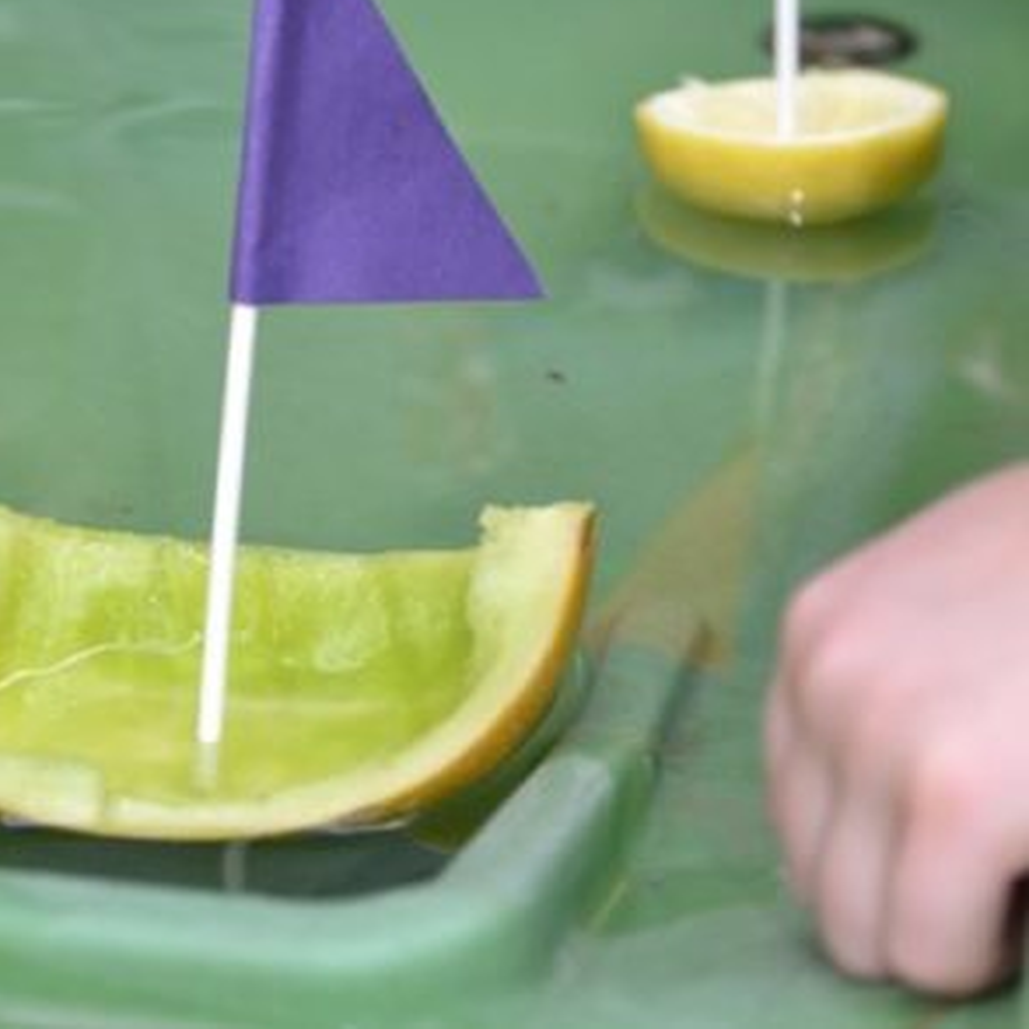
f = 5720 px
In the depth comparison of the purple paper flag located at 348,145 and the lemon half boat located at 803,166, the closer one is the purple paper flag.
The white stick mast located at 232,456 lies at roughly 36.7 inches from the camera.
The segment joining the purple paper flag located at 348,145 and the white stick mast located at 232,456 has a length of 2.2 inches.
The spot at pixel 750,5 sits 53.2 inches from the camera.
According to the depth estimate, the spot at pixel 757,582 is 40.6 inches from the camera.
